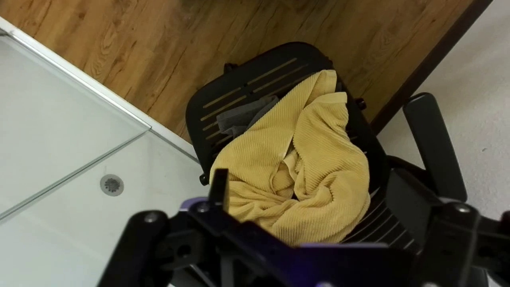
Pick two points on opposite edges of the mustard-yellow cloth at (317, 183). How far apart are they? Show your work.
True span ≈ 33.5 cm
Opposite edges: (261, 118), (354, 226)
Span in the image = √((354 − 261)² + (226 − 118)²) = 143 px
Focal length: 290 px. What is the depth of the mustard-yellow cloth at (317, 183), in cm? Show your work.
Depth = focal length × true span / span in the image = 290 × 33.5 / 143 = 67.9 cm
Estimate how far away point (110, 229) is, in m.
1.408
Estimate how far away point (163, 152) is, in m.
1.310
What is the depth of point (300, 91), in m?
0.729
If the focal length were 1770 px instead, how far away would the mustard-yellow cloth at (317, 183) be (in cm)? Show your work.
Depth = focal length × true span / span in the image = 1770 × 33.5 / 143 = 414.7 cm
